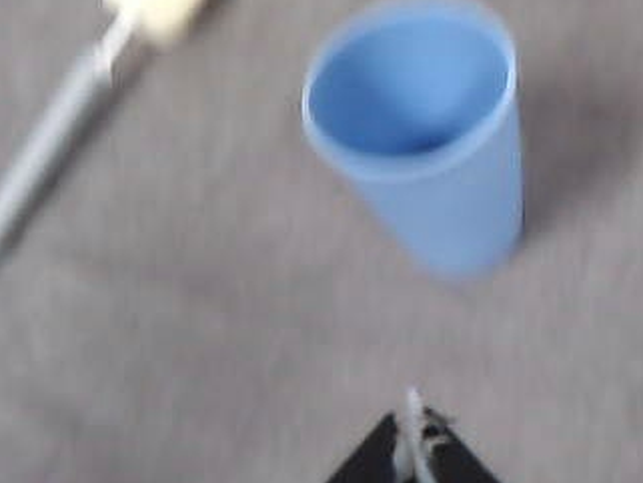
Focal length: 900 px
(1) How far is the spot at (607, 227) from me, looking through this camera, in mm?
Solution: Roughly 395 mm.
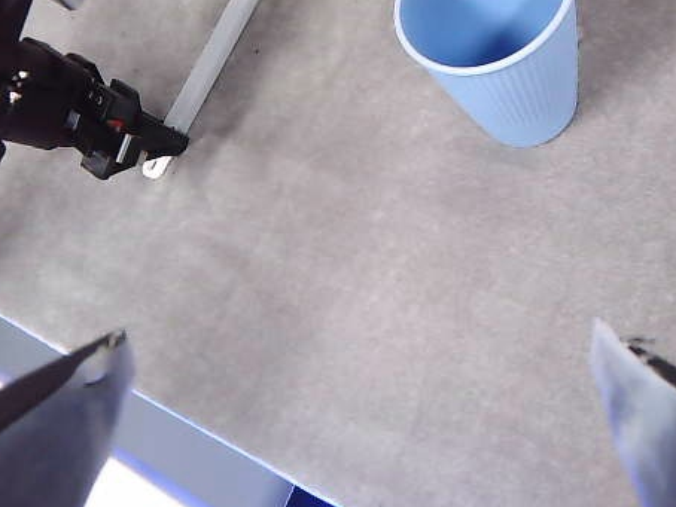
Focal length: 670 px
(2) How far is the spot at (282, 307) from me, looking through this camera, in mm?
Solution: Roughly 421 mm.
